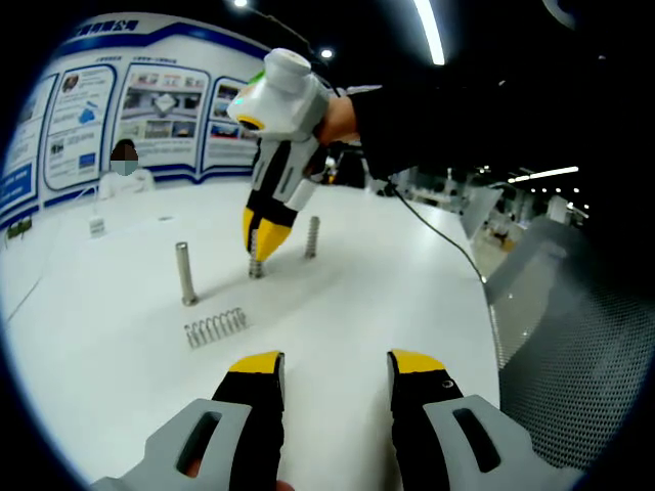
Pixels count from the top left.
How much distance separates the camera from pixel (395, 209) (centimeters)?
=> 94.9 centimeters
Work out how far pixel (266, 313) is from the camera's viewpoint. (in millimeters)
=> 183 millimeters
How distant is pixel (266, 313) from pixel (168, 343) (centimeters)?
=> 9.3 centimeters
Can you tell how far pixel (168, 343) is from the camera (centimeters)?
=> 11.9 centimeters
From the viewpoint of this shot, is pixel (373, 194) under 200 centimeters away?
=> Yes
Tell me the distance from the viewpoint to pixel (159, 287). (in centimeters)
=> 17.3 centimeters
